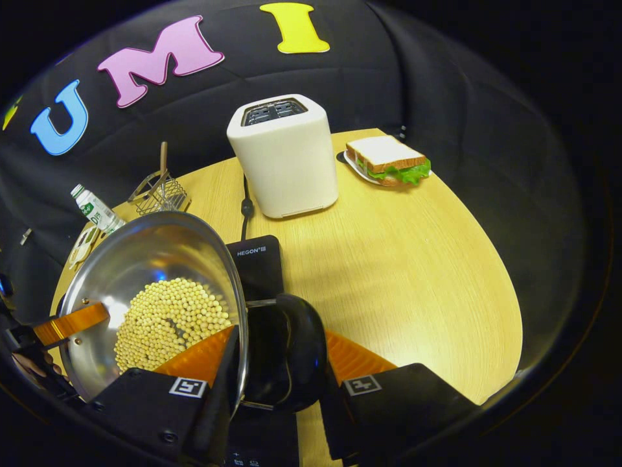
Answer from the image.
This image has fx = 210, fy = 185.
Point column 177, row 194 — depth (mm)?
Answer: 381
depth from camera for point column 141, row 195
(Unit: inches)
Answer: 12.1
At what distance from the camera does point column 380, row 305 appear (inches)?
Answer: 8.4
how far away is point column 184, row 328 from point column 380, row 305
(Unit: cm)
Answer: 21.9
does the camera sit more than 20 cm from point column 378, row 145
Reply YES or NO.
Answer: YES.
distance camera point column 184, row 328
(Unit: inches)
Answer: 6.6
